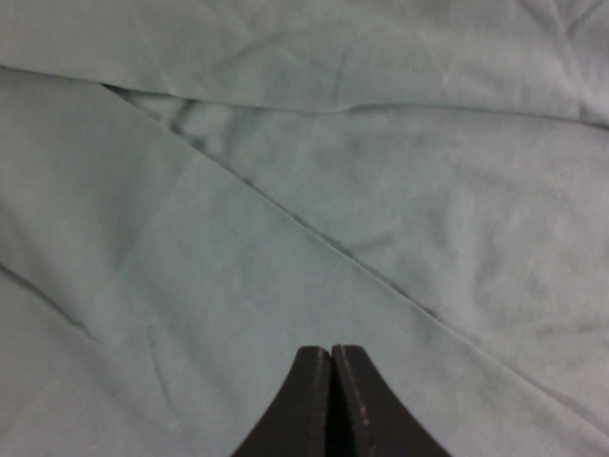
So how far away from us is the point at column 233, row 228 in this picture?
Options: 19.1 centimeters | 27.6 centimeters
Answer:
27.6 centimeters
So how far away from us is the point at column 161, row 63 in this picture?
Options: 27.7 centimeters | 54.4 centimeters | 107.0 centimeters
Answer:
27.7 centimeters
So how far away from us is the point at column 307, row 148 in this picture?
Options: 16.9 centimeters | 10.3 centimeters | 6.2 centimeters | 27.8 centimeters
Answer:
27.8 centimeters
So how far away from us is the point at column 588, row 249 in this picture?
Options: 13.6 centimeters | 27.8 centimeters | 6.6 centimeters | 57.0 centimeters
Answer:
27.8 centimeters
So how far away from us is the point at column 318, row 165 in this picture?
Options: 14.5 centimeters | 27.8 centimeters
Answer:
27.8 centimeters
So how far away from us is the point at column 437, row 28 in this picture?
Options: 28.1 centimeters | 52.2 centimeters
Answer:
28.1 centimeters
